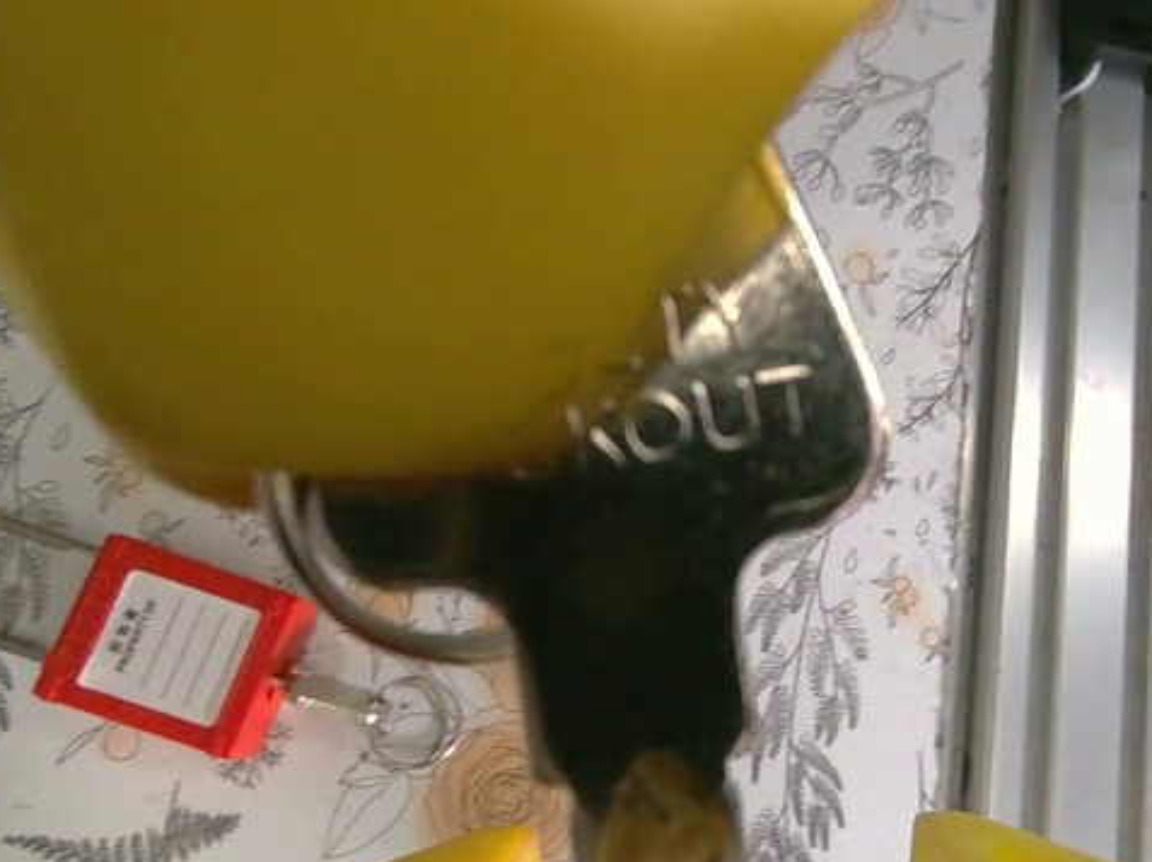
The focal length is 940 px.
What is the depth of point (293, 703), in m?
0.23
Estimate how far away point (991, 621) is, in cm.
26.3
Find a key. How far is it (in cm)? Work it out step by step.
Pixel: (179, 650)
Edge pixels: (153, 733), (208, 566)
Span in the image = sqrt((208 - 153)^2 + (733 - 566)^2) = 176 px
Real span ≈ 3.8 cm
Depth = focal length * real span / span in the image = 940 * 3.8 / 176 = 20.3 cm
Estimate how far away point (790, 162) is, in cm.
27.6
